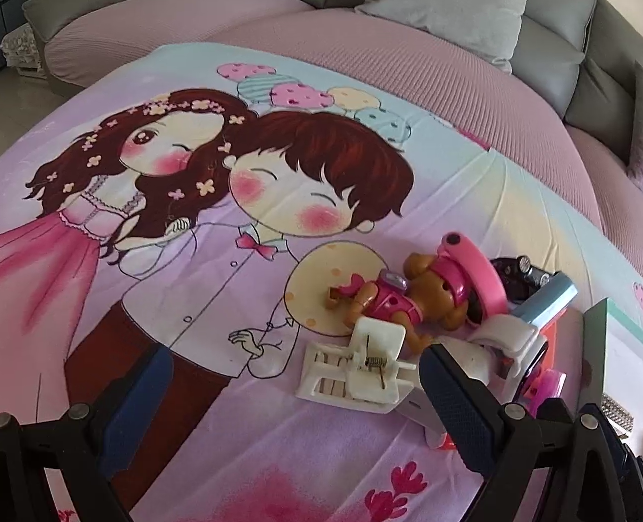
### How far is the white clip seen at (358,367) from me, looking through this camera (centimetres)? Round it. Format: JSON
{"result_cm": 12}

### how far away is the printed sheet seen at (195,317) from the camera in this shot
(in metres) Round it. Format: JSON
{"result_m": 0.16}

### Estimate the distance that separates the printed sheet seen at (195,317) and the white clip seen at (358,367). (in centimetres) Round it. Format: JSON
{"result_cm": 9}

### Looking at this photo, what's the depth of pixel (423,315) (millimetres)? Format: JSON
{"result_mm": 161}

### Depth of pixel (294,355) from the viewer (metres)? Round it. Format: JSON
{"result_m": 0.16}

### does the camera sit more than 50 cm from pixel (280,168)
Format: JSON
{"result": false}

